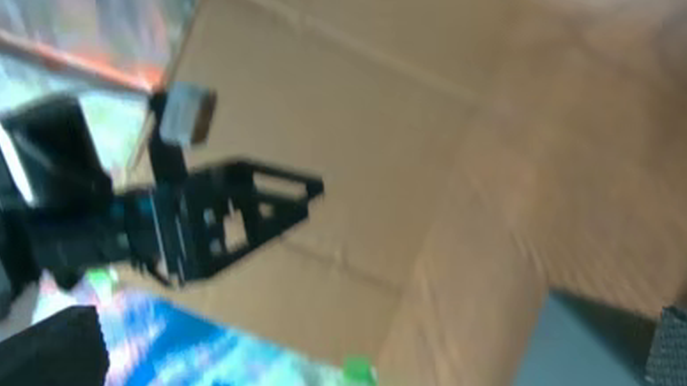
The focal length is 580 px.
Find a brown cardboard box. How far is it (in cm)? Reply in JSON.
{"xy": [346, 128], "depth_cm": 103.9}
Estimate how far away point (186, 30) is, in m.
1.010
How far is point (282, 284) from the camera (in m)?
1.103
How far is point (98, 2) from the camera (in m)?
1.018
